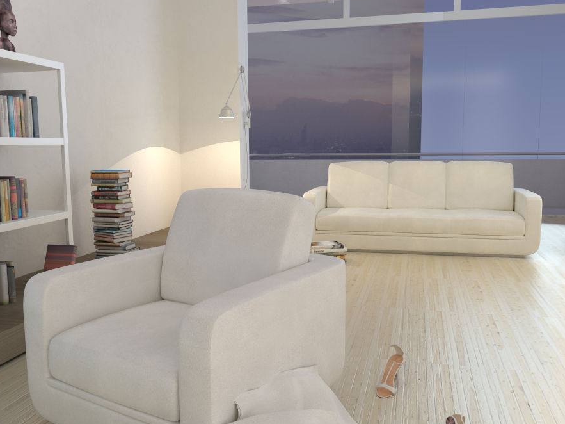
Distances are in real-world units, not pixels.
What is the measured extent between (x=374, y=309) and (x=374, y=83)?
38.5 feet

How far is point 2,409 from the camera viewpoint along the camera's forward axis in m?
2.24

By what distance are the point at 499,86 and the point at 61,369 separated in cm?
747

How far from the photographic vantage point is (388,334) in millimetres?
3139

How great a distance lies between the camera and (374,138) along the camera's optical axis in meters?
14.7

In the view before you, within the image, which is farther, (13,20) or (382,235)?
(382,235)

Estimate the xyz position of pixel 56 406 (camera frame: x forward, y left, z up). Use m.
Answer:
(2.01, 0.81, -0.70)

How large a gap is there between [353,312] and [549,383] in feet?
4.20

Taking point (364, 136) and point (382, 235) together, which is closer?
point (382, 235)

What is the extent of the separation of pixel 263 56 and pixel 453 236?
29.3ft

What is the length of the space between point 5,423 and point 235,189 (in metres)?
1.26

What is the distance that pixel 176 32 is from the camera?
6.24 meters

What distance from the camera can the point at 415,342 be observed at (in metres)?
3.00

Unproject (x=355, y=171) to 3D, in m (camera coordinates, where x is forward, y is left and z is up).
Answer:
(6.05, -0.77, 0.42)

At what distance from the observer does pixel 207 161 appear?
250 inches

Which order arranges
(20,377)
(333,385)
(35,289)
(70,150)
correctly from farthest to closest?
(70,150) > (20,377) > (333,385) > (35,289)

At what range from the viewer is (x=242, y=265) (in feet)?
7.24

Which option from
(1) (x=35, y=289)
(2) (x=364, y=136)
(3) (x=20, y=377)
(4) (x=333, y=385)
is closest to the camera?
(1) (x=35, y=289)

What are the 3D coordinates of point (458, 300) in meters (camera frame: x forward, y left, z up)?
(3.80, -1.17, -0.59)

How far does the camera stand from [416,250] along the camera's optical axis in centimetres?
537

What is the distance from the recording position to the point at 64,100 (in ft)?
11.6

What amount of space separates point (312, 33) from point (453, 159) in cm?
664
